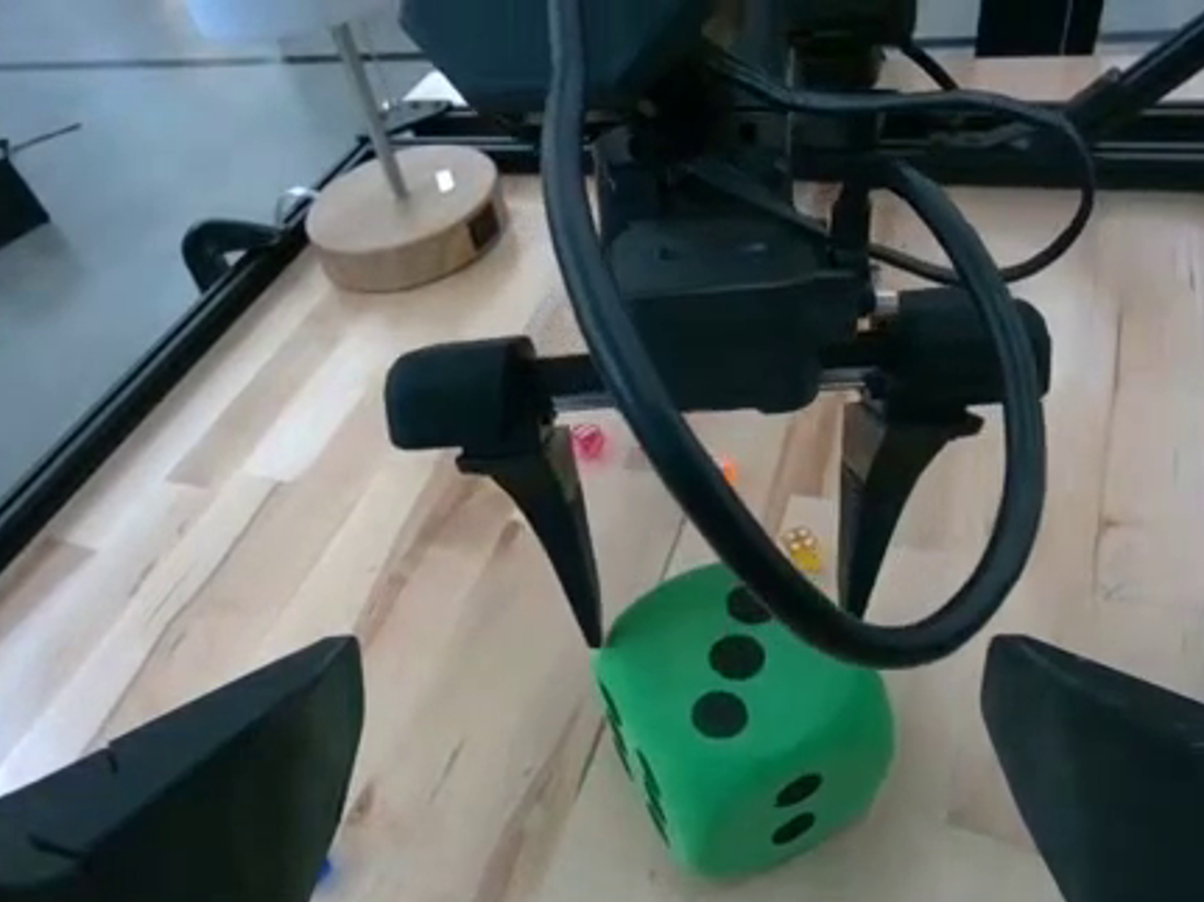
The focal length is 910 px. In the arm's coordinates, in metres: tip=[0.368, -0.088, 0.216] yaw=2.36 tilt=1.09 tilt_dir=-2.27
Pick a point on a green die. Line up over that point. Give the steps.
Green die: at (747, 721)
Where the gripper would land: below the picture
Gap right in the picture ≈ 0.010 m
Gap up in the picture ≈ 0.076 m
Picture right, in the arm's axes = (cos(yaw), sin(yaw)) = (cos(2.36), sin(2.36)) = (-0.710, 0.704)
Picture up, in the arm's axes = (-sin(yaw), cos(yaw)) = (-0.704, -0.710)
Move = gap right · picture right + gap up · picture up = 0.010 · (-0.710, 0.704) + 0.076 · (-0.704, -0.710) = (-0.061, -0.047) m
New position = tip + move = (0.368, -0.088) + (-0.061, -0.047) = (0.307, -0.135) m
Distance to move = √((-0.061)² + (-0.047)²) = 0.077 m
Lined up already (within 0.02 m)? 0.077 ≥ 0.02, so no
